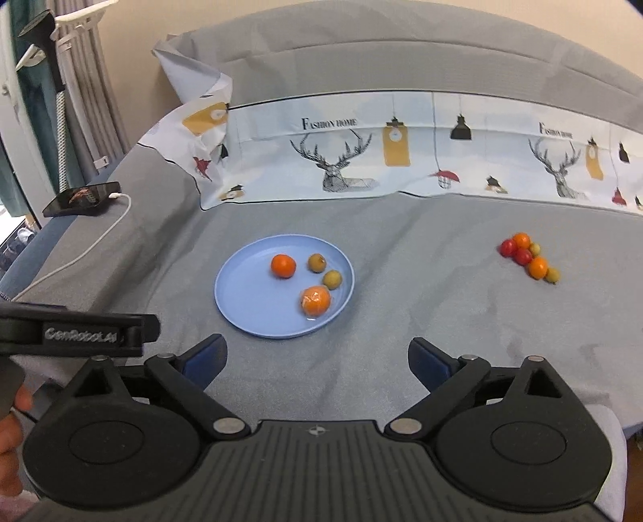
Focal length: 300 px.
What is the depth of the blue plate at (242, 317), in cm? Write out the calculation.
True size ≈ 20.1 cm
Edges: (214, 298), (355, 274)
Apparent size = sqrt((355 - 214)^2 + (298 - 274)^2) = 143 px
Distance from the camera = focal length * true size / apparent size = 300 * 20.1 / 143 = 42.2 cm
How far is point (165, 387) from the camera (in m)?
0.069
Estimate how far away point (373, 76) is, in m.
0.581
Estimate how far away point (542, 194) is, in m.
0.570
